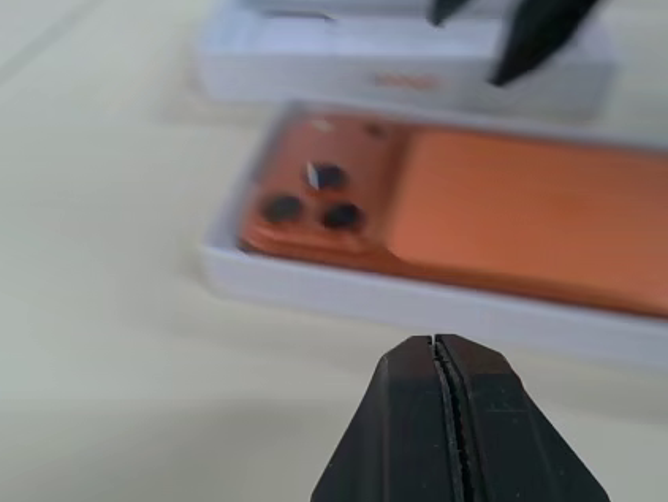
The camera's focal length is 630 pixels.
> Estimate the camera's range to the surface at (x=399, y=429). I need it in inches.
Around 2.6 in.
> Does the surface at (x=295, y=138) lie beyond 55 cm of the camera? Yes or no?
No
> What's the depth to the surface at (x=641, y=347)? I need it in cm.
It's about 17.2 cm away.
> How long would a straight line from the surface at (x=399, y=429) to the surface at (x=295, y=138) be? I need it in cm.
Somewhere around 17.4 cm.
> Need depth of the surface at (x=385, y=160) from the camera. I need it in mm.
Estimated at 219 mm.
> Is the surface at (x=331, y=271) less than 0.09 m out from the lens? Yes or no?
No
